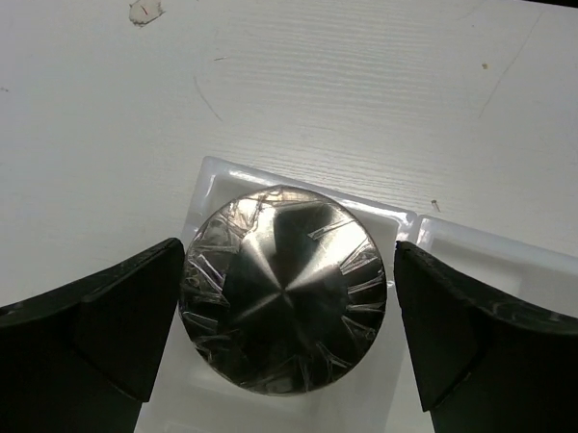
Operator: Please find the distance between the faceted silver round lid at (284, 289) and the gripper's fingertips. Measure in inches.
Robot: Approx. 1.2 inches.
